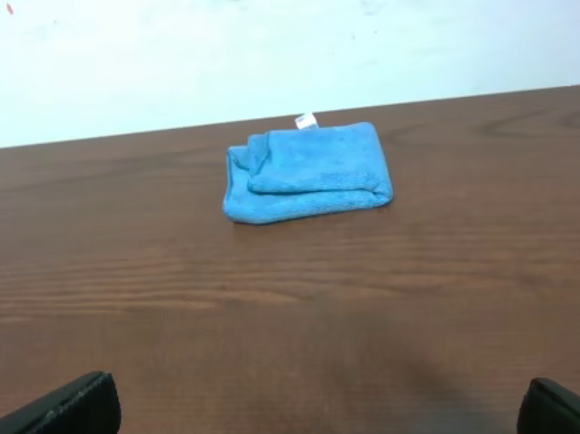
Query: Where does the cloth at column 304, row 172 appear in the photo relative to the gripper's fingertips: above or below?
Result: In the photo, the cloth at column 304, row 172 is above the gripper's fingertips.
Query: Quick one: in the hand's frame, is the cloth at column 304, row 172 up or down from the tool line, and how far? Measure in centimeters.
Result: Shift 5.3 centimeters down.
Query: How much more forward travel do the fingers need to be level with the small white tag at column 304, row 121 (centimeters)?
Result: Estimated 43.9 centimeters.
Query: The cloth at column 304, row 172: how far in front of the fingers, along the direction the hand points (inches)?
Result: I'd say 13.2 inches.
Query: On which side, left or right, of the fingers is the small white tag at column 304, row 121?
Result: I'd say left.
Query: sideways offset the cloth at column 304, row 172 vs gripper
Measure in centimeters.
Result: 1.1 centimeters left, approximately.
